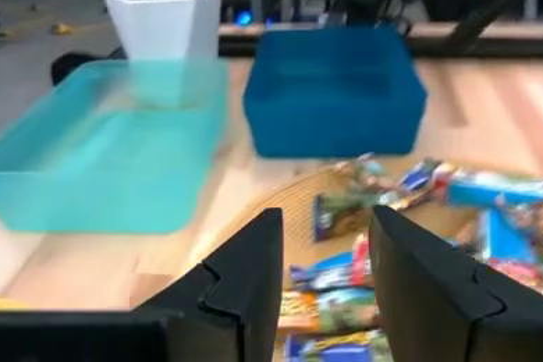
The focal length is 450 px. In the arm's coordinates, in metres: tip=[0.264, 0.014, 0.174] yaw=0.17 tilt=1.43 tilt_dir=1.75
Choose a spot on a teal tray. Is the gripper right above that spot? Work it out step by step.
Teal tray: pixel (45, 181)
Where the gripper would land: below the image
Gap right in the image ≈ -0.204 m
Gap up in the image ≈ 0.206 m
Image right, in the arm's axes = (cos(yaw), sin(yaw)) = (cos(0.17), sin(0.17)) = (0.986, 0.169)
Image up, in the arm's axes = (-sin(yaw), cos(yaw)) = (-0.169, 0.986)
Move = gap right × image right + gap up × image up = -0.204 × (0.986, 0.169) + 0.206 × (-0.169, 0.986) = (-0.236, 0.169) m
Target = tip + move = (0.264, 0.014) + (-0.236, 0.169) = (0.028, 0.183) m
Length of the move = √((-0.236)² + 0.169²) = 0.290 m
Lined up (within 0.02 m)? 0.290 ≥ 0.02, so no
